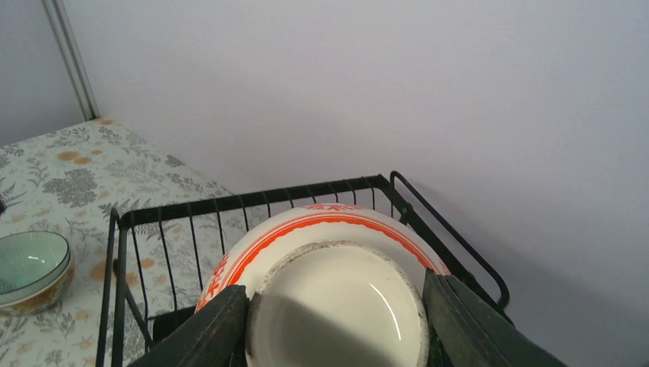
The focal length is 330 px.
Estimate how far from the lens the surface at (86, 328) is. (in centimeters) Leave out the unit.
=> 43.9
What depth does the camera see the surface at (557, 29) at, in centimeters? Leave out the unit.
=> 28.9
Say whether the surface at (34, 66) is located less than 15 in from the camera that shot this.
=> No.
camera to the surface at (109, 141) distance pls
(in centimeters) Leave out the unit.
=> 78.5
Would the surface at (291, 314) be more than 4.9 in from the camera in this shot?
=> No.
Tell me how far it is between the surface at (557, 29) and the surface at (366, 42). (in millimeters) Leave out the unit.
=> 190
